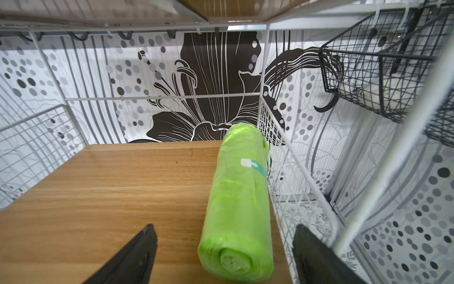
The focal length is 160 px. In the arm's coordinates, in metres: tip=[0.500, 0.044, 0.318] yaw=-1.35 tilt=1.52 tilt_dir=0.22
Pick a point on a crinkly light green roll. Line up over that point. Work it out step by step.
Crinkly light green roll: pixel (235, 204)
Spot straight below the gripper: (225, 232)
Error right in the picture: about 0.007 m
Error up in the picture: about 0.016 m
Picture right, in the arm's axes = (cos(yaw), sin(yaw)) = (cos(-1.35), sin(-1.35)) = (0.219, -0.976)
Picture up, in the arm's axes = (-sin(yaw), cos(yaw)) = (0.976, 0.219)
Move = error right * picture right + error up * picture up = 0.007 * (0.219, -0.976) + 0.016 * (0.976, 0.219) = (0.017, -0.003) m
Goal = tip + move = (0.500, 0.044) + (0.017, -0.003) = (0.517, 0.041) m
Length of the move = sqrt(0.017^2 + (-0.003)^2) = 0.017 m
Lined up before the move (within 0.02 m)? 0.017 < 0.02, so yes
